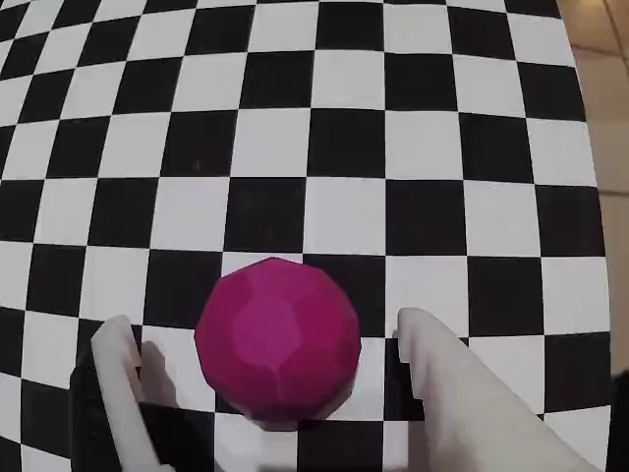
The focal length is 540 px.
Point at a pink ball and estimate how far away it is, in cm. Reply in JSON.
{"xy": [278, 336], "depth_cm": 9.7}
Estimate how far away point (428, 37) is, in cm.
15.2
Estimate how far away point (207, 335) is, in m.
0.101
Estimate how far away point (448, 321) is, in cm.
12.8
